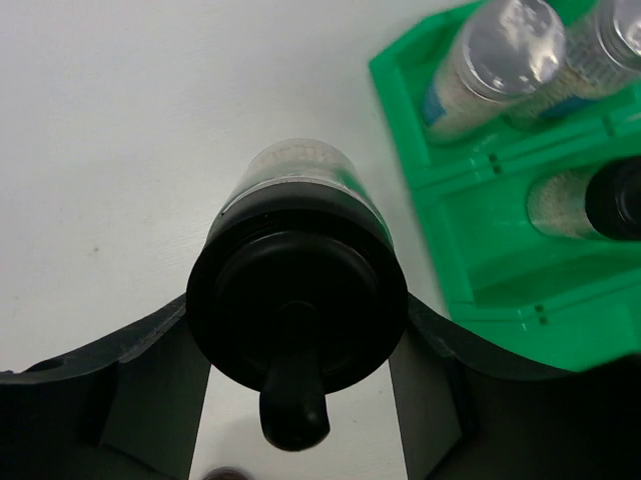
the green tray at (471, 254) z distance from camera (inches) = 14.8
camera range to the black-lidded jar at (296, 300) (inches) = 4.0
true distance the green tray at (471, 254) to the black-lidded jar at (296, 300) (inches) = 12.4
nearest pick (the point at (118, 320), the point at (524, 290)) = point at (524, 290)
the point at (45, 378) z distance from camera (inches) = 2.4
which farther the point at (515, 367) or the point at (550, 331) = point at (550, 331)
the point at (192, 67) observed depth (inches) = 14.6
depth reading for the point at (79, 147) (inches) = 14.9
